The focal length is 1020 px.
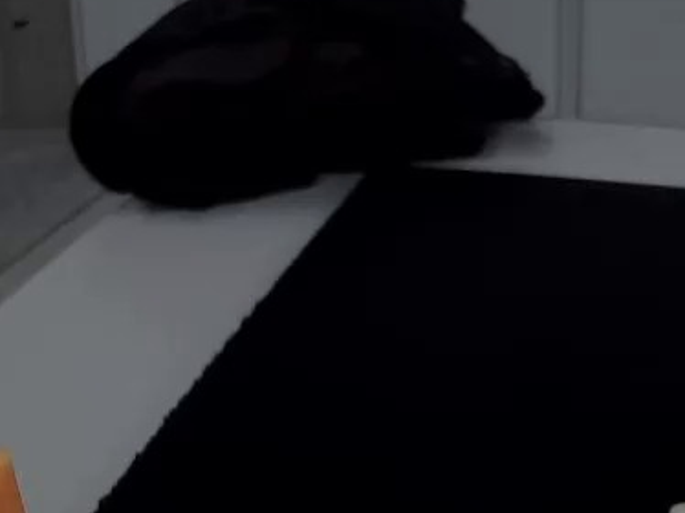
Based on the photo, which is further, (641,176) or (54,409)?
(641,176)

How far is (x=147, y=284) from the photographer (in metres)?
0.73

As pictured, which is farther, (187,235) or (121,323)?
(187,235)

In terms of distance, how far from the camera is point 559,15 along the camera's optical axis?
3.50m

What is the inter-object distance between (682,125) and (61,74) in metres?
2.57

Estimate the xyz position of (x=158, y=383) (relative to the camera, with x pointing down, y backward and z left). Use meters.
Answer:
(0.075, -0.596, 0.112)

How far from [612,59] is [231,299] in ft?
10.12

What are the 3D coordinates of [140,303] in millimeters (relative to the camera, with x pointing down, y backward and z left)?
(32, -704, 144)

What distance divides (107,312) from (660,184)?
0.49 metres

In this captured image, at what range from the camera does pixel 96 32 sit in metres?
4.03

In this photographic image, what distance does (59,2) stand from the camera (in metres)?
4.03

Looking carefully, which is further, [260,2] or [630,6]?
[630,6]

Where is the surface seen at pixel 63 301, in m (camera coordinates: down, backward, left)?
(0.031, -0.716, 0.207)

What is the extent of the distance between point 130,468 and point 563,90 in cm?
332.4

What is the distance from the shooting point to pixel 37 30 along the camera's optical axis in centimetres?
409.5

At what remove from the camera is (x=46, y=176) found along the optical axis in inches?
142.52

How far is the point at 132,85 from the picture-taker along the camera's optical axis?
870mm

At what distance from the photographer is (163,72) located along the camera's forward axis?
83.9cm

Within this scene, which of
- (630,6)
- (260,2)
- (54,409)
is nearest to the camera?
(54,409)

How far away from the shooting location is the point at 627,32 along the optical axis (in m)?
3.44

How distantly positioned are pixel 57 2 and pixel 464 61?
3503 mm

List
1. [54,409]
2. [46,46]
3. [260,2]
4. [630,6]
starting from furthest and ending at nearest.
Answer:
[46,46] > [630,6] > [260,2] > [54,409]

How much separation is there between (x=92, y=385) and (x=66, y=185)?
3036mm
